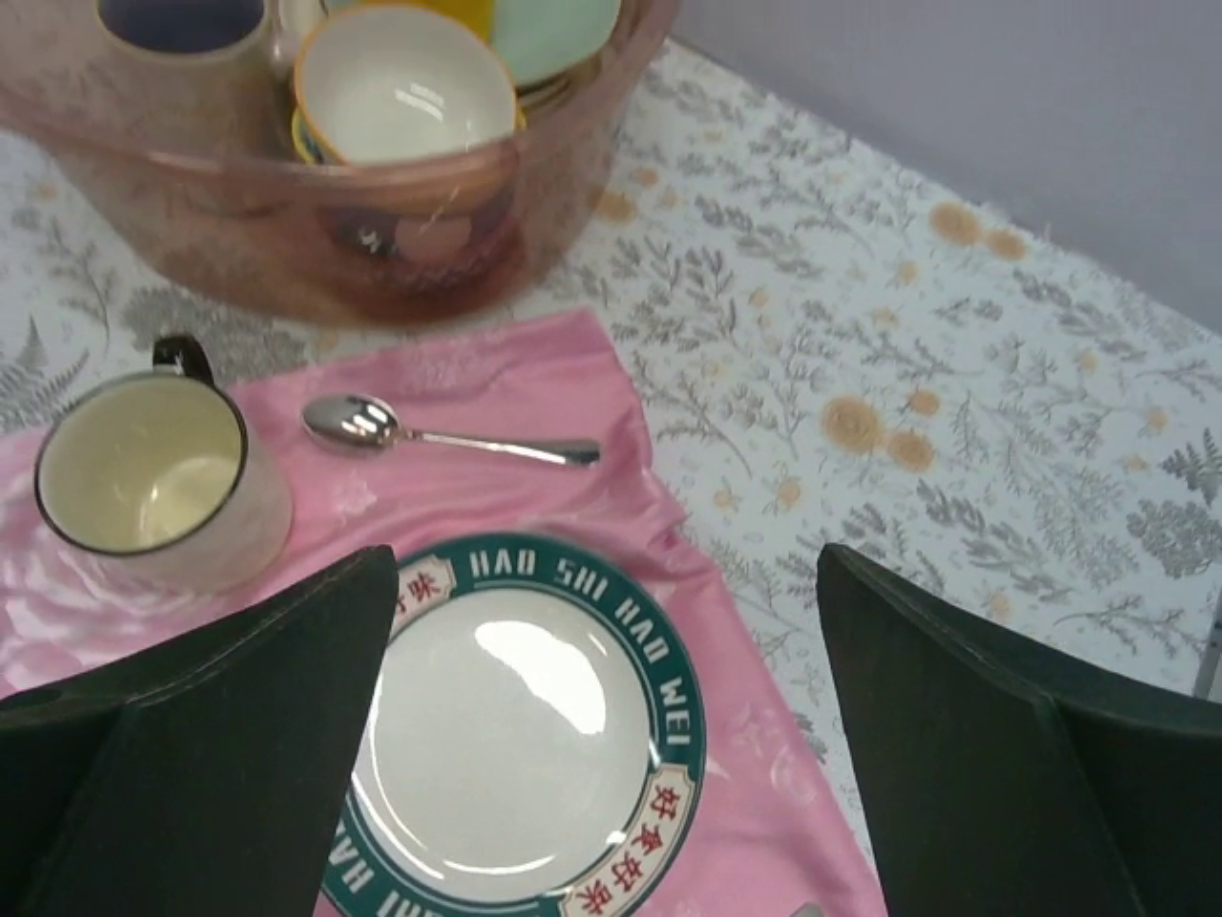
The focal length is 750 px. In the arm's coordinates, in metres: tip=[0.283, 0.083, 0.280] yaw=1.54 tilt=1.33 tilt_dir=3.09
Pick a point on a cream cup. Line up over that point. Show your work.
Cream cup: pixel (144, 478)
Where the gripper would land: (555, 725)
Gap right in the picture ≈ -0.221 m
Gap up in the picture ≈ 0.115 m
Picture right, in the arm's axes = (cos(yaw), sin(yaw)) = (cos(1.54), sin(1.54)) = (0.031, 1.000)
Picture up, in the arm's axes = (-sin(yaw), cos(yaw)) = (-1.000, 0.031)
Move = gap right × picture right + gap up × picture up = -0.221 × (0.031, 1.000) + 0.115 × (-1.000, 0.031) = (-0.122, -0.217) m
New position = tip + move = (0.283, 0.083) + (-0.122, -0.217) = (0.161, -0.134) m
Distance to move = √((-0.122)² + (-0.217)²) = 0.249 m
Lined up before the move (within 0.02 m)? 0.249 ≥ 0.02, so no
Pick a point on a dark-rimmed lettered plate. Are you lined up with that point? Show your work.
Dark-rimmed lettered plate: pixel (520, 742)
Where the gripper would land: (555, 725)
Gap right in the picture ≈ -0.018 m
Gap up in the picture ≈ -0.009 m
Picture right, in the arm's axes = (cos(yaw), sin(yaw)) = (cos(1.54), sin(1.54)) = (0.031, 1.000)
Picture up, in the arm's axes = (-sin(yaw), cos(yaw)) = (-1.000, 0.031)
Move = gap right × picture right + gap up × picture up = -0.018 × (0.031, 1.000) + (-0.009) × (-1.000, 0.031) = (0.008, -0.018) m
New position = tip + move = (0.283, 0.083) + (0.008, -0.018) = (0.291, 0.065) m
Distance to move = √(0.008² + (-0.018)²) = 0.01970 m
Lined up (within 0.02 m)? 0.01970 < 0.02, so yes
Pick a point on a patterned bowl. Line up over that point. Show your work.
Patterned bowl: pixel (401, 86)
Where the gripper would land: (555, 725)
Gap right in the picture ≈ -0.096 m
Gap up in the picture ≈ 0.296 m
Picture right, in the arm's axes = (cos(yaw), sin(yaw)) = (cos(1.54), sin(1.54)) = (0.031, 1.000)
Picture up, in the arm's axes = (-sin(yaw), cos(yaw)) = (-1.000, 0.031)
Move = gap right × picture right + gap up × picture up = -0.096 × (0.031, 1.000) + 0.296 × (-1.000, 0.031) = (-0.299, -0.087) m
New position = tip + move = (0.283, 0.083) + (-0.299, -0.087) = (-0.016, -0.004) m
Distance to move = √((-0.299)² + (-0.087)²) = 0.311 m
Lined up before the move (within 0.02 m)? 0.311 ≥ 0.02, so no
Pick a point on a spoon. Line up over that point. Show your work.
Spoon: pixel (443, 438)
Where the gripper would land: (555, 725)
Gap right in the picture ≈ -0.071 m
Gap up in the picture ≈ 0.157 m
Picture right, in the arm's axes = (cos(yaw), sin(yaw)) = (cos(1.54), sin(1.54)) = (0.031, 1.000)
Picture up, in the arm's axes = (-sin(yaw), cos(yaw)) = (-1.000, 0.031)
Move = gap right × picture right + gap up × picture up = -0.071 × (0.031, 1.000) + 0.157 × (-1.000, 0.031) = (-0.159, -0.066) m
New position = tip + move = (0.283, 0.083) + (-0.159, -0.066) = (0.124, 0.017) m
Distance to move = √((-0.159)² + (-0.066)²) = 0.172 m
Lined up before the move (within 0.02 m)? 0.172 ≥ 0.02, so no
